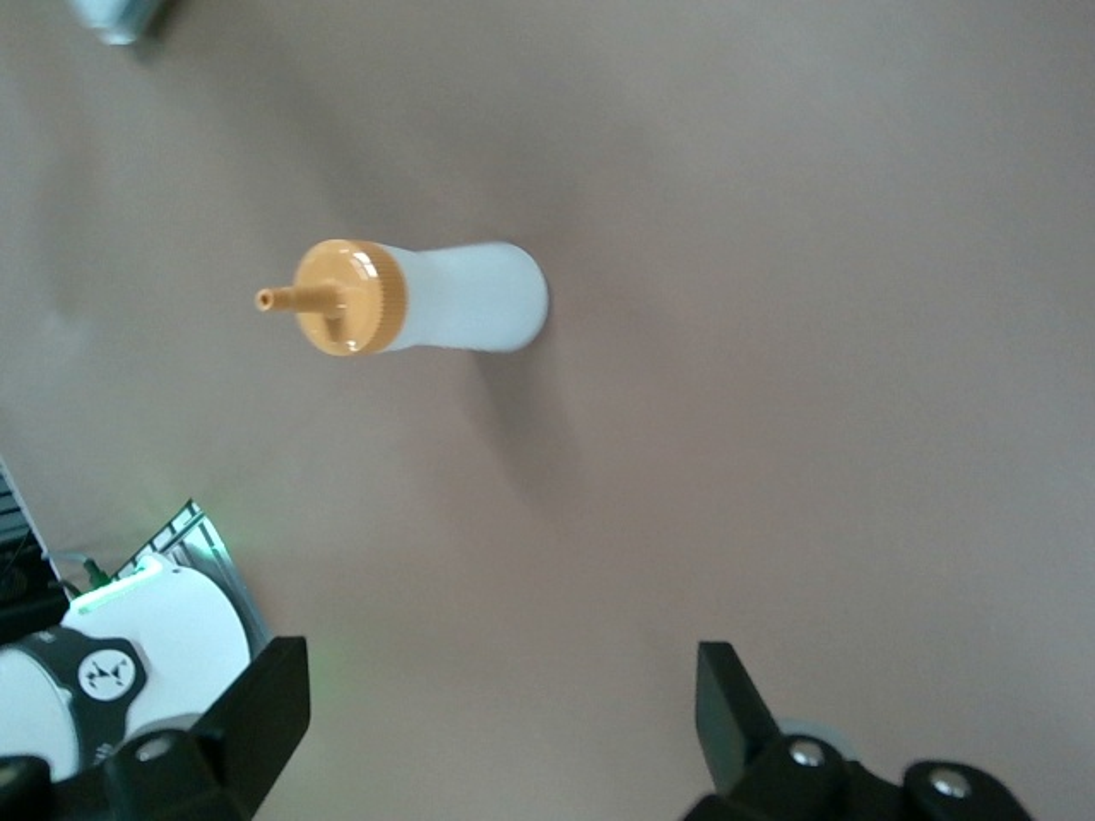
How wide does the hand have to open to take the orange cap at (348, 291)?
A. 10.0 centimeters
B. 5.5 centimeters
B
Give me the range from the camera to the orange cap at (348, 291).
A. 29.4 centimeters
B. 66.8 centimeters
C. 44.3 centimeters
A
